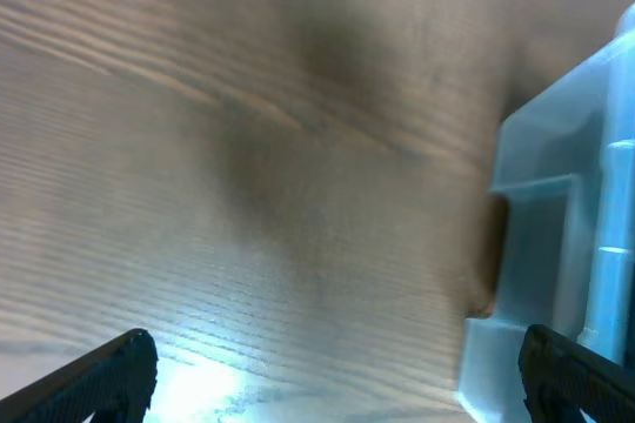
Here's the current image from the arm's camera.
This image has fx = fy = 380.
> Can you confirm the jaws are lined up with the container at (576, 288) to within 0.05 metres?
no
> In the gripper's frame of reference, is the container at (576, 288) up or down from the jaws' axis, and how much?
4.0 centimetres down
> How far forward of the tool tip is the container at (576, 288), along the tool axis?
7.6 centimetres
